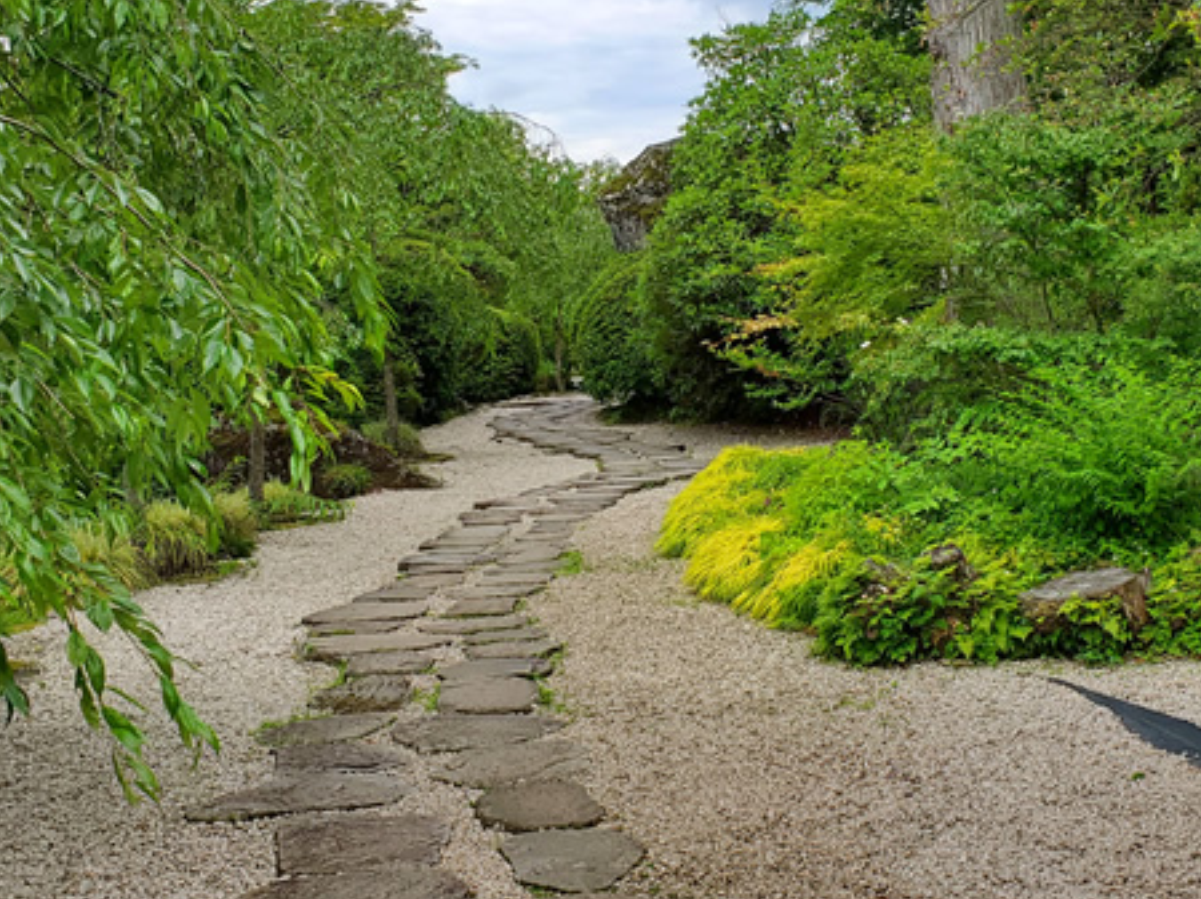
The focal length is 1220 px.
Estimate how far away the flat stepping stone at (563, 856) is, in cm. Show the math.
Edges: (506, 859), (644, 851)
True size ≈ 35.1 cm
Size in pixels = √((644 − 506)² + (859 − 851)²) = 138 px
Distance from the camera = focal length × true size / size in pixels = 1220 × 35.1 / 138 = 310.3 cm
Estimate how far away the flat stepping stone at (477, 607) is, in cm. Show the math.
Edges: (445, 611), (519, 607)
True size ≈ 37.2 cm
Size in pixels = √((519 − 445)² + (611 − 607)²) = 74 px
Distance from the camera = focal length × true size / size in pixels = 1220 × 37.2 / 74 = 613.3 cm
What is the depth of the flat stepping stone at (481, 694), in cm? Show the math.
Edges: (437, 697), (538, 694)
True size ≈ 37.8 cm
Size in pixels = √((538 − 437)² + (697 − 694)²) = 101 px
Distance from the camera = focal length × true size / size in pixels = 1220 × 37.8 / 101 = 456.6 cm
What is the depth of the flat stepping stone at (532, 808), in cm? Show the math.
Edges: (476, 815), (601, 806)
True size ≈ 35.4 cm
Size in pixels = √((601 − 476)² + (815 − 806)²) = 125 px
Distance from the camera = focal length × true size / size in pixels = 1220 × 35.4 / 125 = 345.5 cm
